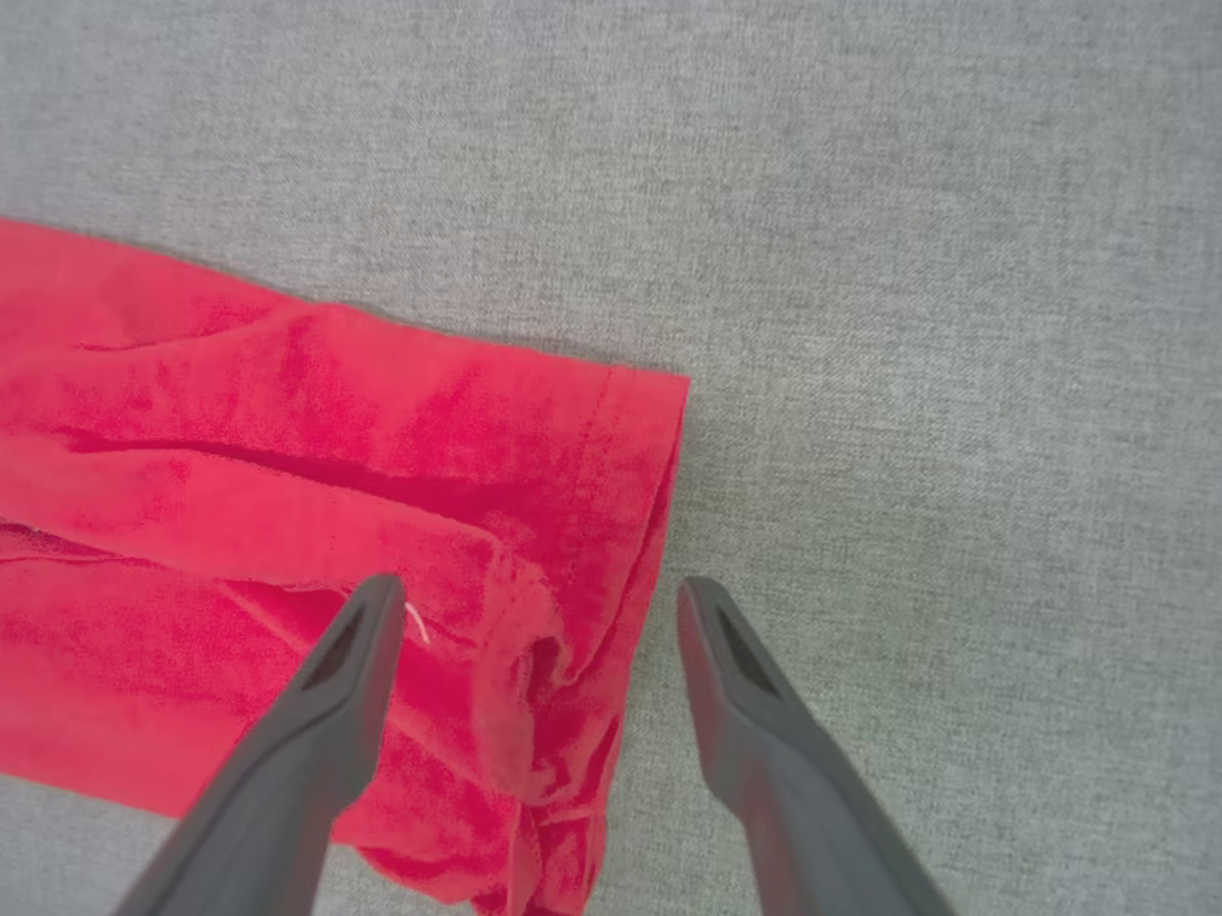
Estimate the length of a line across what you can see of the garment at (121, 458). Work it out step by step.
Physical size ≈ 14.1 cm
Endpoints: (45, 782), (169, 259)
Size in pixels = sqrt((169 - 45)^2 + (782 - 259)^2) = 537 px
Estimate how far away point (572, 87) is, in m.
0.169
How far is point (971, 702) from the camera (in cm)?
14.4
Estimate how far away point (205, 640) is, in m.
0.170
